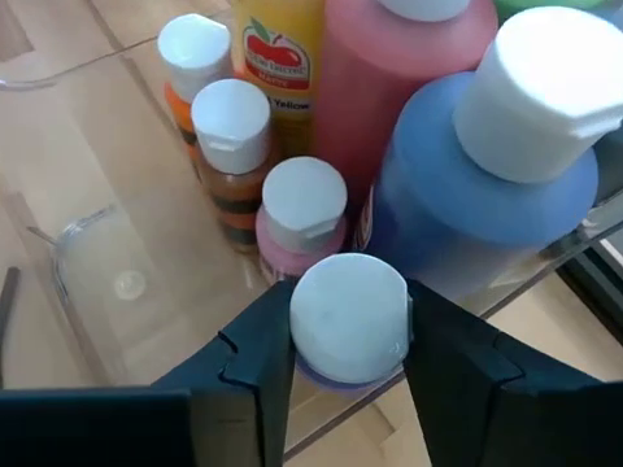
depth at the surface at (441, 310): 8.5cm
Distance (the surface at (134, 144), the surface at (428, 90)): 20.4cm
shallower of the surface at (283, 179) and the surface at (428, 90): the surface at (428, 90)
